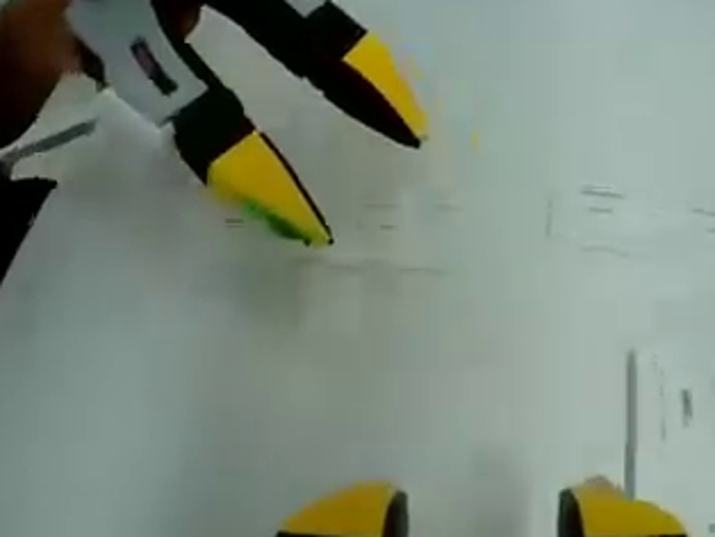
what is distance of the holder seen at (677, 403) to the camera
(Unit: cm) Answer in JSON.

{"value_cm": 14.6}

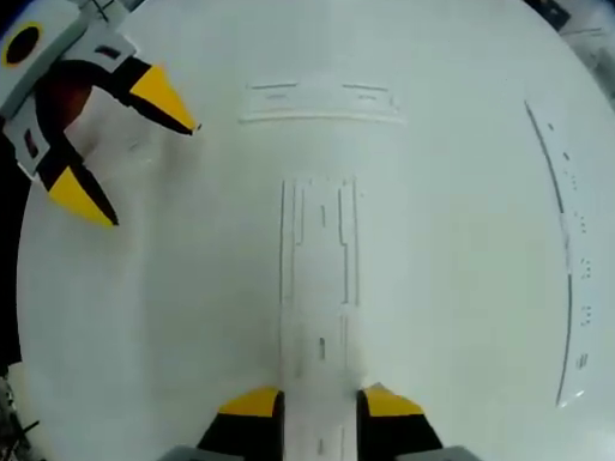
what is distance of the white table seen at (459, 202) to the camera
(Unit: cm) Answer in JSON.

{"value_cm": 13.6}

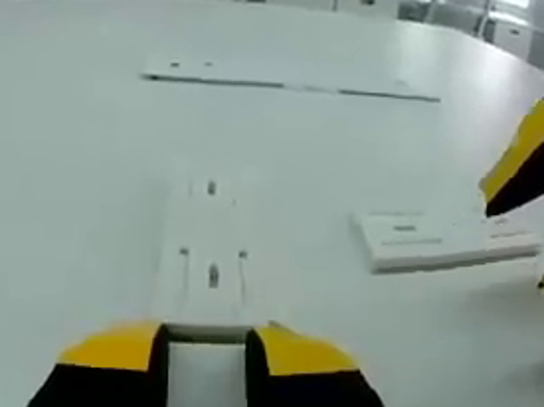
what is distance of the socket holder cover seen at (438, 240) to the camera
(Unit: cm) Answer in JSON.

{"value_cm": 19.8}

